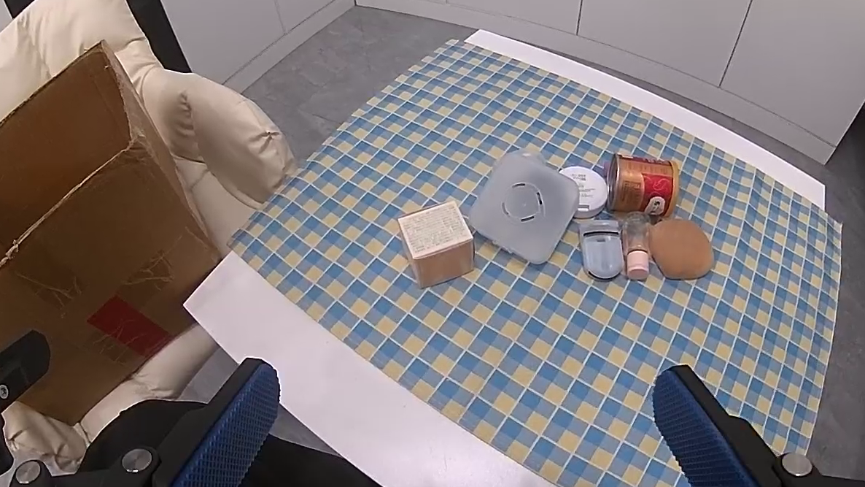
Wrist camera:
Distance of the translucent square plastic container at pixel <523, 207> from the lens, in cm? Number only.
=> 37.9
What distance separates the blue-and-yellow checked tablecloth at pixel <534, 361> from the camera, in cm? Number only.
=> 34.1
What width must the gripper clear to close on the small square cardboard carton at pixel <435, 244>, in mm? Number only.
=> 53
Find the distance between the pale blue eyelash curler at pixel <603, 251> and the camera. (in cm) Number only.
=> 37.9
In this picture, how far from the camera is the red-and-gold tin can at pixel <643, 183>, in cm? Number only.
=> 38.0
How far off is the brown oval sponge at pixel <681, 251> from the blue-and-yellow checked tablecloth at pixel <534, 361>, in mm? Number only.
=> 169
